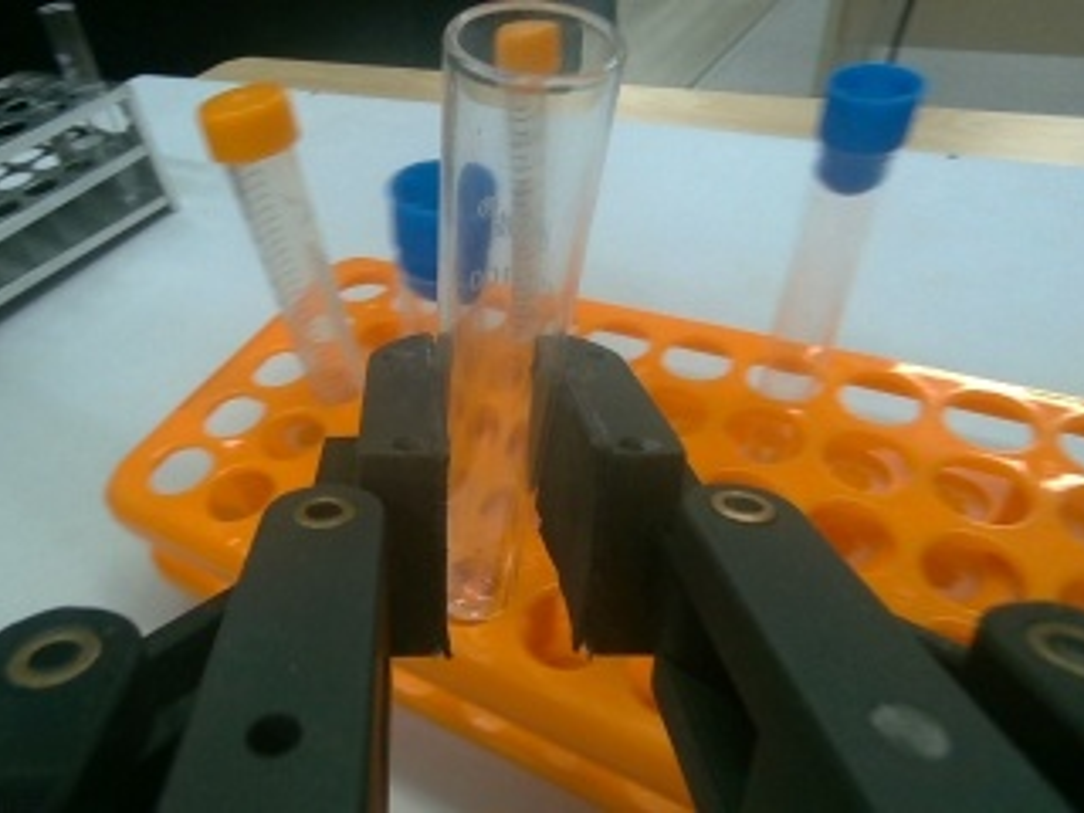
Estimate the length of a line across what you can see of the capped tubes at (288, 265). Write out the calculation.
Actual span ≈ 8.3 cm
Opposite edges: (239, 91), (327, 400)
Apparent span = √((327 - 239)² + (400 - 91)²) = 321 px
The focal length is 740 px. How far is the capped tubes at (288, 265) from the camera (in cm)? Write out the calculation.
Depth = focal length · actual span / apparent span = 740 · 8.3 / 321 = 19.1 cm
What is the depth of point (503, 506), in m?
0.10
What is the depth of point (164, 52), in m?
0.90
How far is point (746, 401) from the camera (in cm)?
18.5
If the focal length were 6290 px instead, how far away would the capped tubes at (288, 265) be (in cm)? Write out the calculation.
Depth = focal length · actual span / apparent span = 6290 · 8.3 / 321 = 162.6 cm
